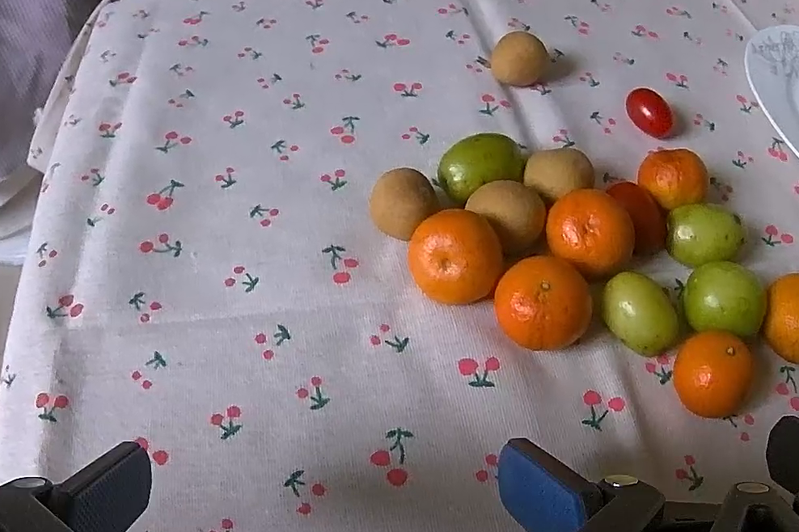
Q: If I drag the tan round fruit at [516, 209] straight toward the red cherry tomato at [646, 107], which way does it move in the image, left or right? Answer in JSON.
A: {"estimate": "right"}
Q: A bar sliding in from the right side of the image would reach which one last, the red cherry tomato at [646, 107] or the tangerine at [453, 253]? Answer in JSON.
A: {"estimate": "the tangerine"}
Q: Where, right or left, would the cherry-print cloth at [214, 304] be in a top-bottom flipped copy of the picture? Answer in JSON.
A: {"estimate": "left"}
